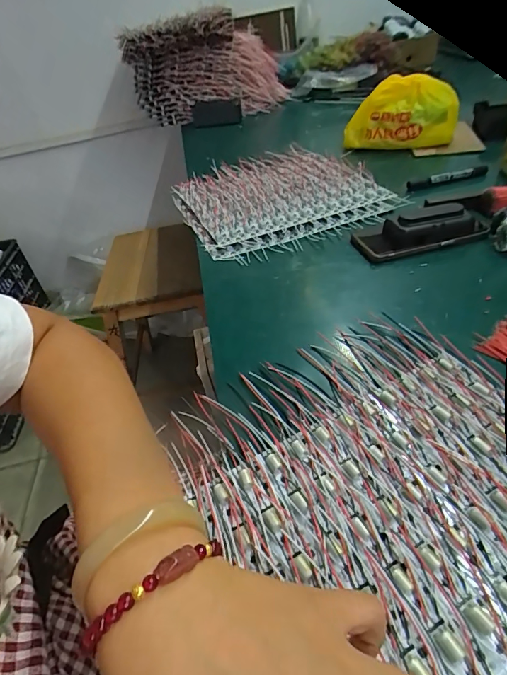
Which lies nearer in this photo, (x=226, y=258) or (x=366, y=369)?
(x=366, y=369)

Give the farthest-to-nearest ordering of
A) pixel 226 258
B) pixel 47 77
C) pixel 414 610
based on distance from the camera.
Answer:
pixel 47 77, pixel 226 258, pixel 414 610

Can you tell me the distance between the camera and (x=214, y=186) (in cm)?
68.6

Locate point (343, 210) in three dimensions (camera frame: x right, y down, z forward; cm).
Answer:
(13.4, -19.0, 59.0)

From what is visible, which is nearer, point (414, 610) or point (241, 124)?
point (414, 610)

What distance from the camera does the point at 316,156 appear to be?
0.731 metres

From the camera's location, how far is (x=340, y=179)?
2.127ft

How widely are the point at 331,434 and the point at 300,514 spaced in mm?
69

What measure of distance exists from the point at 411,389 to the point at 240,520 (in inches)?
6.94

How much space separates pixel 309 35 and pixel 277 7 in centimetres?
11.4

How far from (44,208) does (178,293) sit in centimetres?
89.5

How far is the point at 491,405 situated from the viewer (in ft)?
1.036

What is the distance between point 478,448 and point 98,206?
1.445 meters

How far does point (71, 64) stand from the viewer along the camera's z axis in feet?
3.585

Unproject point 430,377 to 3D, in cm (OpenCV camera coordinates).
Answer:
(15.4, 3.5, 34.2)

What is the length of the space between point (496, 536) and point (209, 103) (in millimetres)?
1141

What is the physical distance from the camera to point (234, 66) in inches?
39.94

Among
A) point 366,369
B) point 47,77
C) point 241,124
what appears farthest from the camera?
point 47,77

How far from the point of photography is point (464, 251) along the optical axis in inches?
19.60

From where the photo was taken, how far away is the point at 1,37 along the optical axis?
3.626 feet

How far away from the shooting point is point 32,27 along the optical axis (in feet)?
3.473

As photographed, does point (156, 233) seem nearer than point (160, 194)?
Yes

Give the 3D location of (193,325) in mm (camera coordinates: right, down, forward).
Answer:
(-209, -41, 1377)
